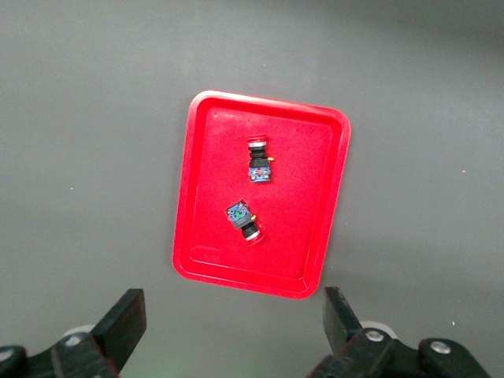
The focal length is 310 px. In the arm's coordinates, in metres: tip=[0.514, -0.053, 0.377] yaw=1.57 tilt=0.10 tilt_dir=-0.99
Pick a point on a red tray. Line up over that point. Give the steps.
Red tray: pixel (213, 157)
Where the gripper would land: (266, 196)
Gap right in the picture ≈ -0.090 m
Gap up in the picture ≈ 0.071 m
Picture right, in the arm's axes = (cos(yaw), sin(yaw)) = (cos(1.57), sin(1.57)) = (0.001, 1.000)
Picture up, in the arm's axes = (-sin(yaw), cos(yaw)) = (-1.000, 0.001)
Move = gap right × picture right + gap up × picture up = -0.090 × (0.001, 1.000) + 0.071 × (-1.000, 0.001) = (-0.071, -0.090) m
New position = tip + move = (0.514, -0.053) + (-0.071, -0.090) = (0.443, -0.143) m
Length of the move = √((-0.071)² + (-0.090)²) = 0.115 m
Already lined up (within 0.02 m)? 0.115 ≥ 0.02, so no
